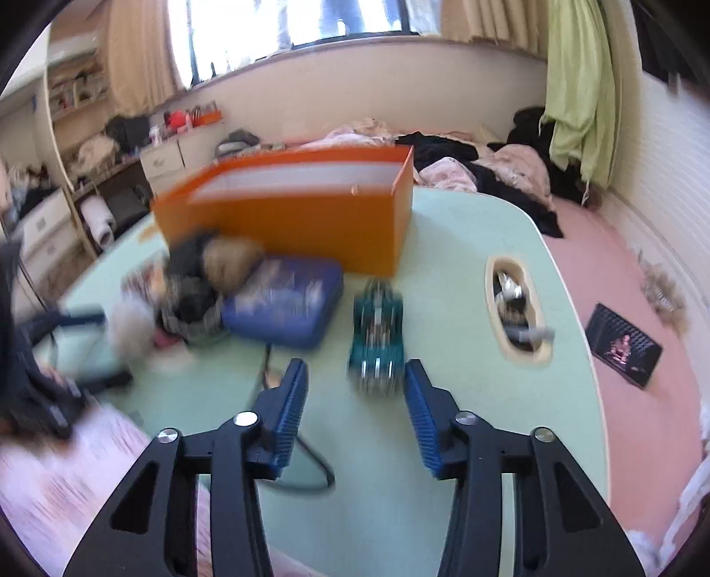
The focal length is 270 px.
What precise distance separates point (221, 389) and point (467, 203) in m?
0.298

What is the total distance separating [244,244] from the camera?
0.177 metres

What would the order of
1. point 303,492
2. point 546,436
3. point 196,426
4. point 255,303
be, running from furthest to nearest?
point 255,303 > point 196,426 > point 303,492 > point 546,436

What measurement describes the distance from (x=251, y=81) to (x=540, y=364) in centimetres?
165.6

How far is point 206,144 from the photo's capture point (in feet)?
3.846

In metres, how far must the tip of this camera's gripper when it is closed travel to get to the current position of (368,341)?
0.019

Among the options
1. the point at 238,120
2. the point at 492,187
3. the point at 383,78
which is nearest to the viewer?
the point at 492,187

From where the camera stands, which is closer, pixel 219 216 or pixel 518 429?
pixel 518 429

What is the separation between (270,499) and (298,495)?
13mm

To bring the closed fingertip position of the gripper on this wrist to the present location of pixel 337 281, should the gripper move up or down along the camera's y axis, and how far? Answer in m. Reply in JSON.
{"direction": "up", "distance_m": 0.049}

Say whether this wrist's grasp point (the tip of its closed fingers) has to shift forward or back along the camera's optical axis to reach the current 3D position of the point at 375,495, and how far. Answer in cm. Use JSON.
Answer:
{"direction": "back", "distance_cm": 3.3}

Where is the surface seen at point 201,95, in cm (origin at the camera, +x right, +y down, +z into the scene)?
(-90.5, -123.1, 111.2)

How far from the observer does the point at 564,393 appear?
0.115m

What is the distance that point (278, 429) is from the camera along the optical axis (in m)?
0.072

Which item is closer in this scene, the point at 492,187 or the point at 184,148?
the point at 492,187

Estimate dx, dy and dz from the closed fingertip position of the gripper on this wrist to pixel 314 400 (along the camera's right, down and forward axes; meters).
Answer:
(-0.021, 0.014, 0.005)

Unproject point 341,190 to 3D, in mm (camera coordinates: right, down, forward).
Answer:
(-7, -65, 153)

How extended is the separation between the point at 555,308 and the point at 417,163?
2.206 feet

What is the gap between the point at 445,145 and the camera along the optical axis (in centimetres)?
70.8

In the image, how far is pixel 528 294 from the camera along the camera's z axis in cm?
17.3

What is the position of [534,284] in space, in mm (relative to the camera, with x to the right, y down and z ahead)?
(140, -13, 181)

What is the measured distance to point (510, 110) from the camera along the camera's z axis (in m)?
0.891

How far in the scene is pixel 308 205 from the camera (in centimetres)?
16.5

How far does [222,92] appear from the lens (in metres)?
1.103

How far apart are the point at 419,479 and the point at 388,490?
0.56 inches

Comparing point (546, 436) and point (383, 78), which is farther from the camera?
point (383, 78)

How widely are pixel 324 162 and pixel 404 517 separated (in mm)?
298
